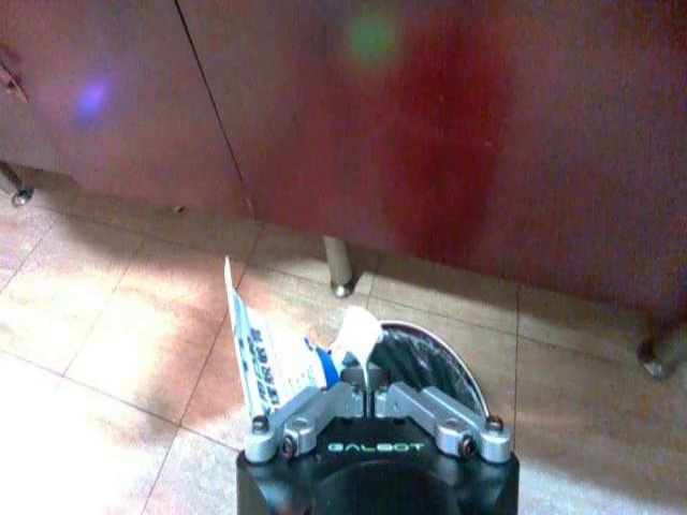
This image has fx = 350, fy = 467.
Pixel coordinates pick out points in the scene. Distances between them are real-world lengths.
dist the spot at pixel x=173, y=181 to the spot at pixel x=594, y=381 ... 32 inches
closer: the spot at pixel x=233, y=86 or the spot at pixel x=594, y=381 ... The spot at pixel x=233, y=86
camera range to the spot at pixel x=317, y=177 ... 20 inches
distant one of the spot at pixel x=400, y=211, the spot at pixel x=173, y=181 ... The spot at pixel x=173, y=181
